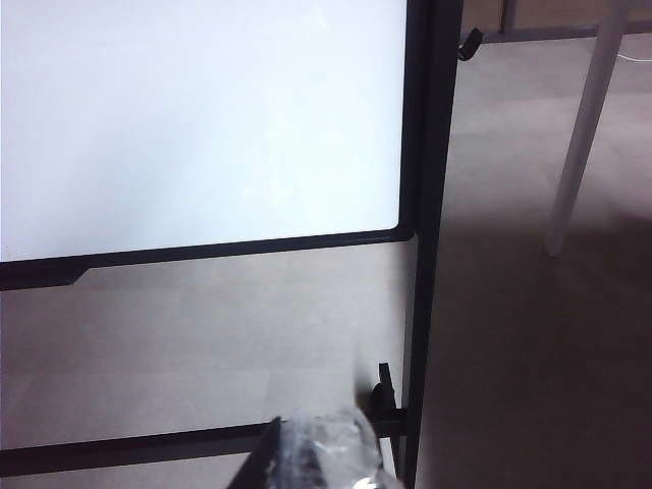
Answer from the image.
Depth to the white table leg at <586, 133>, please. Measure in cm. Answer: Its depth is about 118.2 cm.
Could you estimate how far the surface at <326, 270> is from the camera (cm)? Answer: 146.6 cm, roughly.
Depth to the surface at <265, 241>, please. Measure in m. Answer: The camera is 0.472 m from the surface at <265, 241>.
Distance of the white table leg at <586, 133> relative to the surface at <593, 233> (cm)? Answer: They're about 43.0 cm apart.
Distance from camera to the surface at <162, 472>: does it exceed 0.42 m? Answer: Yes
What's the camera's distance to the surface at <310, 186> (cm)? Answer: About 43.5 cm from the camera.
